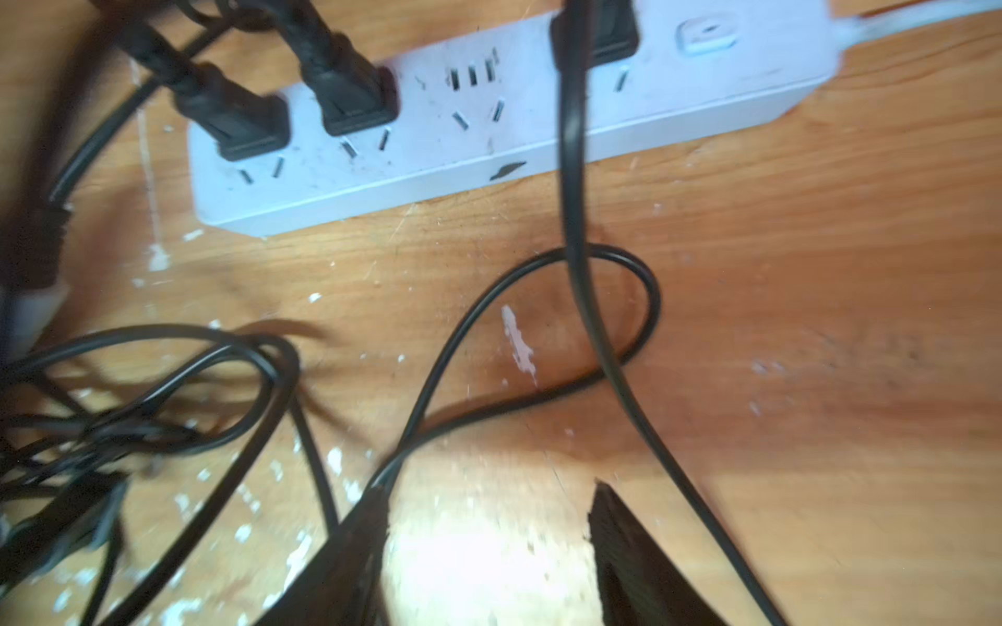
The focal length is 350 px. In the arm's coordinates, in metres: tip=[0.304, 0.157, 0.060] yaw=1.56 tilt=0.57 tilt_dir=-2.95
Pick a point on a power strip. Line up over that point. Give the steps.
Power strip: pixel (488, 134)
Where the gripper would land: (507, 451)
Gap right in the picture ≈ -0.005 m
Gap up in the picture ≈ 0.109 m
Picture right, in the arm's axes = (cos(yaw), sin(yaw)) = (cos(1.56), sin(1.56)) = (0.011, 1.000)
Picture up, in the arm's axes = (-sin(yaw), cos(yaw)) = (-1.000, 0.011)
Move = gap right × picture right + gap up × picture up = -0.005 × (0.011, 1.000) + 0.109 × (-1.000, 0.011) = (-0.109, -0.004) m
Target = tip + move = (0.304, 0.157) + (-0.109, -0.004) = (0.195, 0.153) m
Distance to move = √((-0.109)² + (-0.004)²) = 0.109 m
Already lined up (within 0.02 m)? 0.109 ≥ 0.02, so no
